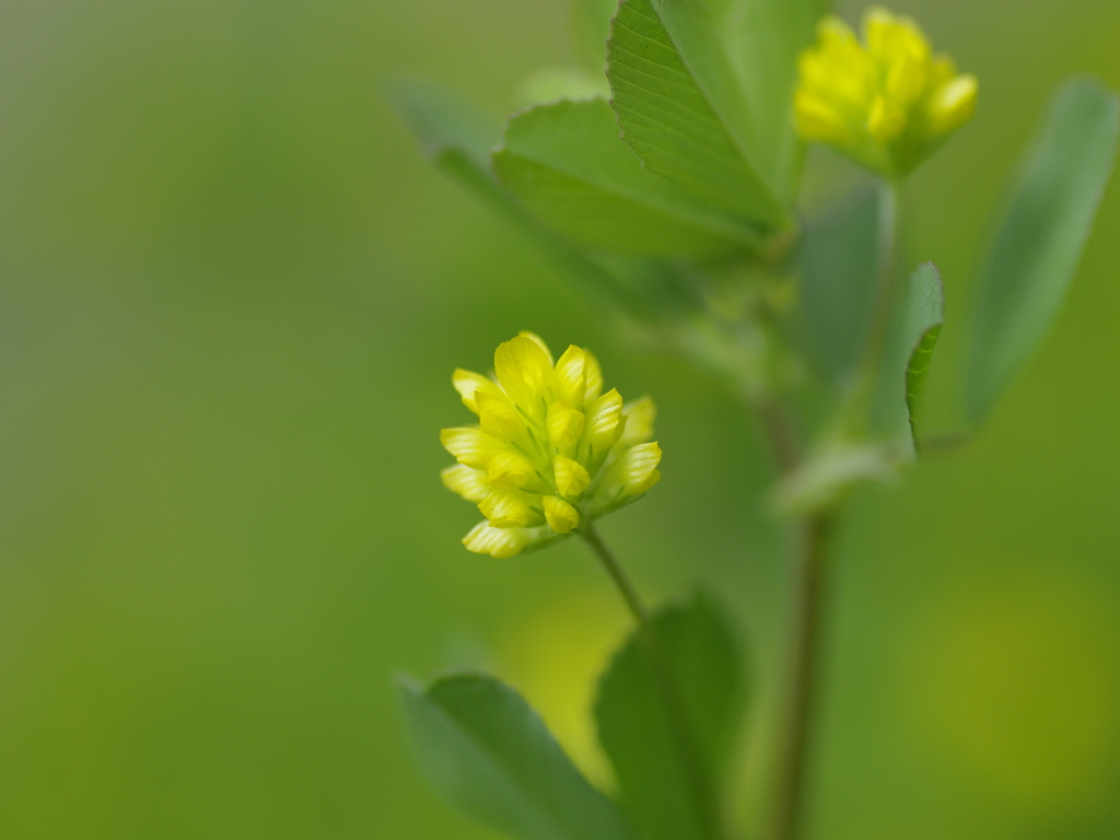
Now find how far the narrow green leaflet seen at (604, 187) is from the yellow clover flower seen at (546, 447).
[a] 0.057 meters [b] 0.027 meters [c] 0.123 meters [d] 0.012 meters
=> [d]
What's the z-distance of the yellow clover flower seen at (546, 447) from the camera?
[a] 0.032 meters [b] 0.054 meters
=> [b]
